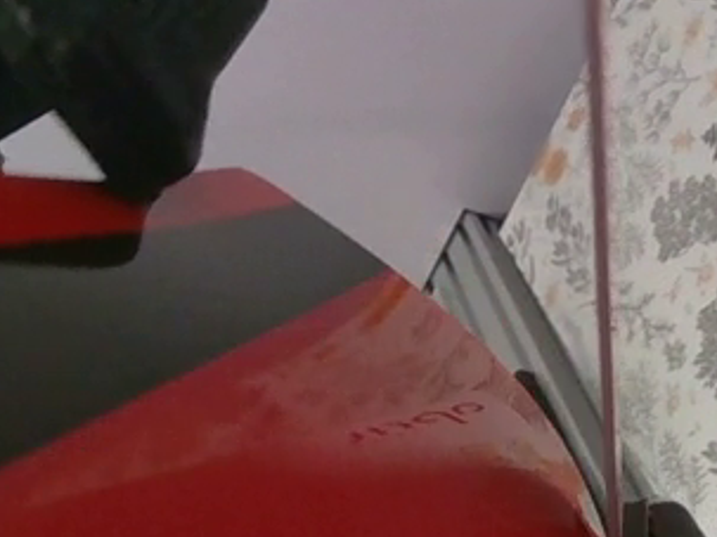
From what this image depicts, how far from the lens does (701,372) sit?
51.5 centimetres

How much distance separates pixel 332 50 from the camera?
2.543ft

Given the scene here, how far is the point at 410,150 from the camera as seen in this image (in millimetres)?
826

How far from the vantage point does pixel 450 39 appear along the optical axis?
0.78 meters

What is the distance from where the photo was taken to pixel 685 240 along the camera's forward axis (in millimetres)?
560

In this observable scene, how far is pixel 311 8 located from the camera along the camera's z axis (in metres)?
0.76

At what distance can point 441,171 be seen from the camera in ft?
2.76

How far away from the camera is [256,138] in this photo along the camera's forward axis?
31.71 inches

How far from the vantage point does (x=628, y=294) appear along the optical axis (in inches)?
23.71
